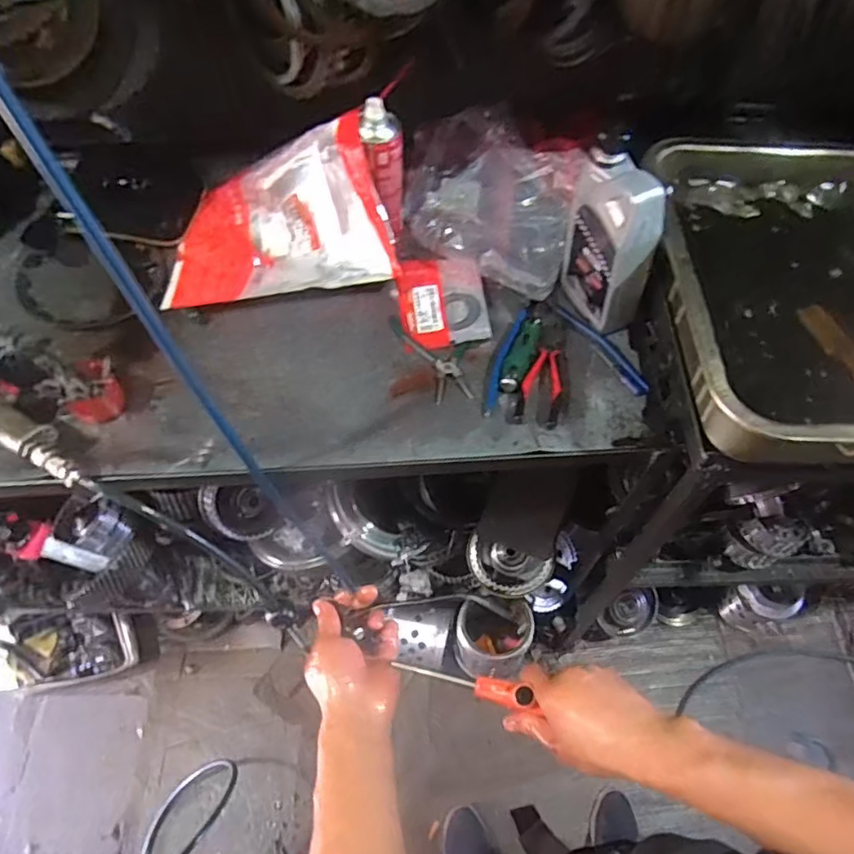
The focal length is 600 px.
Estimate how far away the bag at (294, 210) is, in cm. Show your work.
Opposite edges: (163, 296), (396, 257)
Real size across the line of sight ≈ 32.5 cm
Apparent size = √((396 - 163)² + (296 - 257)²) = 236 px
Distance from the camera = focal length · real size / apparent size = 600 · 32.5 / 236 = 82.6 cm
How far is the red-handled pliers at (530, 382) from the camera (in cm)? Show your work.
Opposite edges: (560, 334), (551, 427)
Real size across the line of sight ≈ 12.2 cm
Apparent size = √((560 - 551)² + (427 - 334)²) = 93 px
Distance from the camera = focal length · real size / apparent size = 600 · 12.2 / 93 = 78.7 cm
